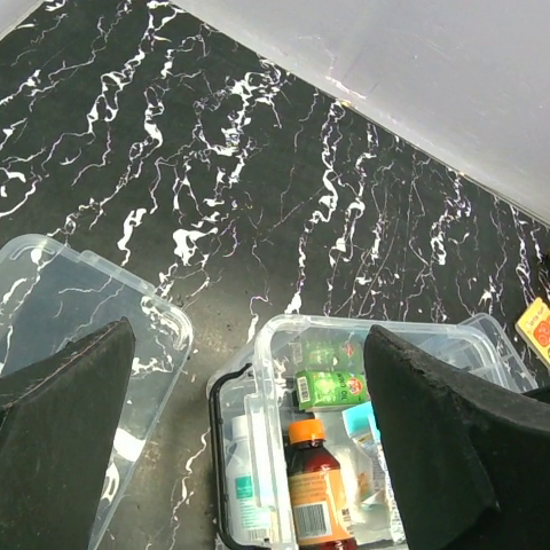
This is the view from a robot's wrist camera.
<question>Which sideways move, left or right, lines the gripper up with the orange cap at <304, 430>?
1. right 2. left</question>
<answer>1</answer>
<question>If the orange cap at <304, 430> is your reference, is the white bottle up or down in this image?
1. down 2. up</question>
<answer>1</answer>
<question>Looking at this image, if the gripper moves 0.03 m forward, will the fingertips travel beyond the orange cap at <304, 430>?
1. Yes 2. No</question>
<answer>2</answer>
